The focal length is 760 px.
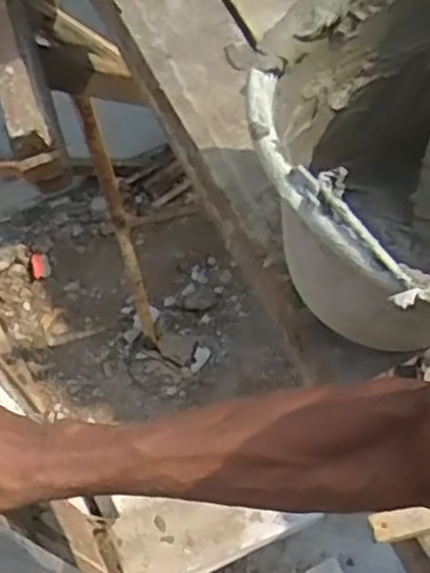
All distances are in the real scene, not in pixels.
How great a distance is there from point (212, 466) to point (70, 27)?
3.800ft

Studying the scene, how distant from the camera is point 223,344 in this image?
111.13 inches

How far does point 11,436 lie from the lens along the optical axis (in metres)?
0.49

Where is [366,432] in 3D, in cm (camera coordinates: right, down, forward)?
(9.1, 8.9, 45.2)

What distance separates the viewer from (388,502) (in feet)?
1.53

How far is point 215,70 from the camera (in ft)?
2.73

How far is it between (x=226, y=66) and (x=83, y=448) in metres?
0.49

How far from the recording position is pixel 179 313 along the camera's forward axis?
113.47 inches

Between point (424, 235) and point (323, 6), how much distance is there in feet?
0.74

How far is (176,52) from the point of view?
0.85m

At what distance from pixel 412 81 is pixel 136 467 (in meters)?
0.41

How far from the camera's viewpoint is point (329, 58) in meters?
0.65

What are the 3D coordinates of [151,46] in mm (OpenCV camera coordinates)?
(-69, -258, 856)

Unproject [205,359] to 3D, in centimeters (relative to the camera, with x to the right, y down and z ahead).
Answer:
(-3.6, 27.7, 279.1)

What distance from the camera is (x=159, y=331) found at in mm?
2831

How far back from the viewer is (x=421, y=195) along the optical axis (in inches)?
27.43
